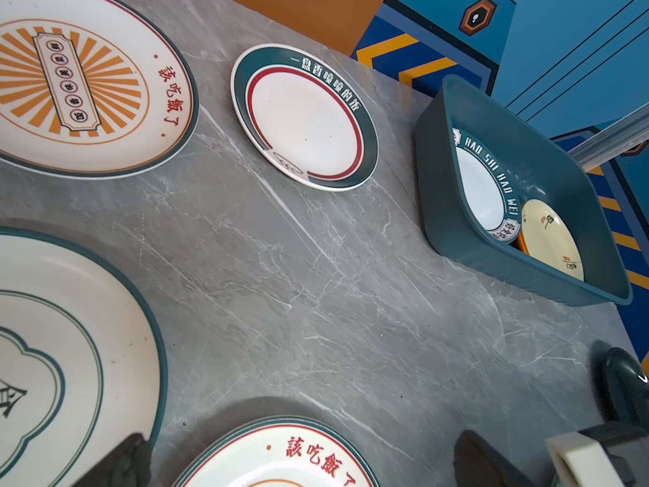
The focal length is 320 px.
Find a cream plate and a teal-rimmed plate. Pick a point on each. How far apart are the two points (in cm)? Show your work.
Cream plate: at (14, 362), depth ≈ 17.9 cm
Teal-rimmed plate: at (303, 115), depth ≈ 36.4 cm
Offset in the image plane ≈ 27.1 cm
Depth offset = 36.4 - 17.9 = 18.5 cm
Total distance = sqrt(offset in the image plane^2 + depth offset^2) = sqrt(27.1^2 + 18.5^2) = 32.8 cm
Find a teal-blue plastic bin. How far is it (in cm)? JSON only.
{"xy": [551, 179], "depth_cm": 55.2}
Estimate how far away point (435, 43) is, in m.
0.469
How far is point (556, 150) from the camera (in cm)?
51.7
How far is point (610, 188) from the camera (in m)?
0.664
